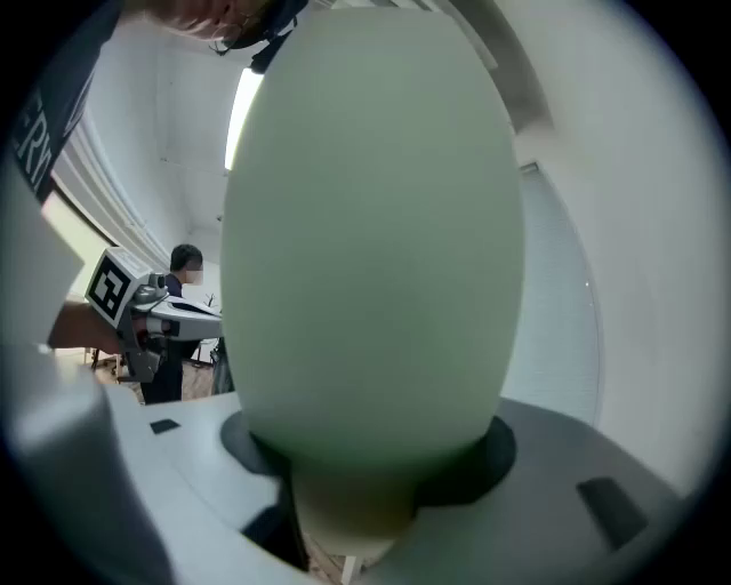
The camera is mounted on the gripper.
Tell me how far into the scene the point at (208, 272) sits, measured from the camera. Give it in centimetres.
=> 341.2
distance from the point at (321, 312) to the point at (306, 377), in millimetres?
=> 27
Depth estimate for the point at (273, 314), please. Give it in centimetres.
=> 5.8
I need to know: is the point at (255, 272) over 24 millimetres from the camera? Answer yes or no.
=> yes
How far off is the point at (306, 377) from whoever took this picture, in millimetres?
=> 61
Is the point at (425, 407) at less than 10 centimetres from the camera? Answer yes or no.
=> yes
